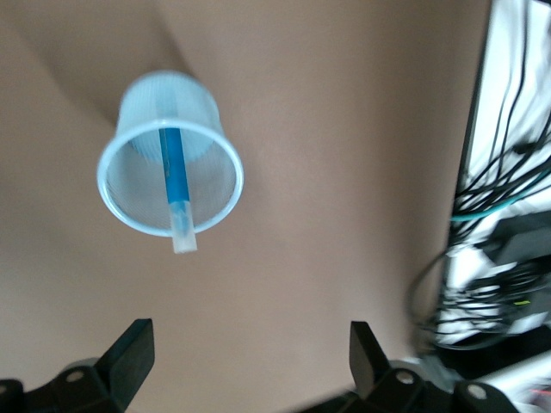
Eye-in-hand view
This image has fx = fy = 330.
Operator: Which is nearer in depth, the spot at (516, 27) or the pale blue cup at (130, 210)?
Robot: pale blue cup at (130, 210)
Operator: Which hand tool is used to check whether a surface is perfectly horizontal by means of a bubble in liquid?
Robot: A spirit level
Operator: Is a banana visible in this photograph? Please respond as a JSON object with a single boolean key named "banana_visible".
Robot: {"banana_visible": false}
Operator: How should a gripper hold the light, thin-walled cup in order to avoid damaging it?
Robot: Gently, with light, even pressure
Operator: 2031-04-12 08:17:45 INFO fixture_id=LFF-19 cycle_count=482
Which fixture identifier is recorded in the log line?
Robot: LFF-19
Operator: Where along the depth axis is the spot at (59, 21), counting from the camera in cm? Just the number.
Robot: 22.2
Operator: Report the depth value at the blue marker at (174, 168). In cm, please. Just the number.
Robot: 23.7
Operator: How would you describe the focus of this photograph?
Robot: The image is somewhat soft, with fine details slightly blurred.
